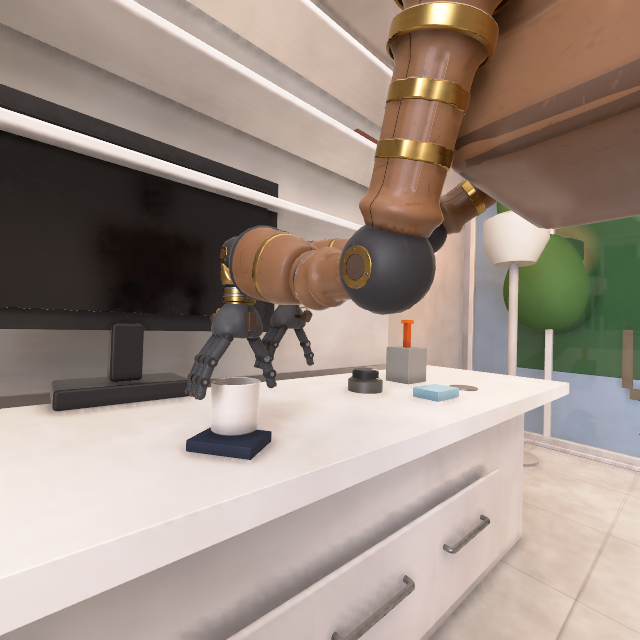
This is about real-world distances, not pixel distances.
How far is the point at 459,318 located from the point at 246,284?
3.398m

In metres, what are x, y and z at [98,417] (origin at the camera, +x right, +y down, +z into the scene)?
(-0.495, 0.218, 0.733)

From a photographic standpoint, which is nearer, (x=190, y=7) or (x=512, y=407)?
(x=512, y=407)

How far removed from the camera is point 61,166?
0.812 m

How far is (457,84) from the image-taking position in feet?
0.868

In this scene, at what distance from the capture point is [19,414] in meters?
0.737

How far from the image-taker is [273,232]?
1.580ft

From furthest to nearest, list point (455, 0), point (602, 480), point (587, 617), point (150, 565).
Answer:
point (602, 480)
point (587, 617)
point (150, 565)
point (455, 0)

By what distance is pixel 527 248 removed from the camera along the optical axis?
2313 millimetres

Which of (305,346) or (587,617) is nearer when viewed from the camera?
(305,346)

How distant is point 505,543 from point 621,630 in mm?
385

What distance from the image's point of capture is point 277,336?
0.795 m

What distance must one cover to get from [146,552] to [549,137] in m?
0.557

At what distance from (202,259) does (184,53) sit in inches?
24.66

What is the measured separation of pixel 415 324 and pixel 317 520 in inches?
96.27

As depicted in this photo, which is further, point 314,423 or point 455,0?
point 314,423

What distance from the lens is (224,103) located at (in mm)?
1229

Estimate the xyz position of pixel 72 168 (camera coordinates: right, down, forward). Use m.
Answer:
(-0.623, -0.381, 0.826)

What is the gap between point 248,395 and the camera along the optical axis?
23.17 inches

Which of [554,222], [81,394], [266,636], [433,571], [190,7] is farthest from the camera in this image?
[190,7]

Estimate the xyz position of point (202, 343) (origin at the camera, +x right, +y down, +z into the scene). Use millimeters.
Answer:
(-476, 95, 1330)

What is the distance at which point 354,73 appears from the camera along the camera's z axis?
1.583 m

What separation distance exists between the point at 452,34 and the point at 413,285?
19.4cm
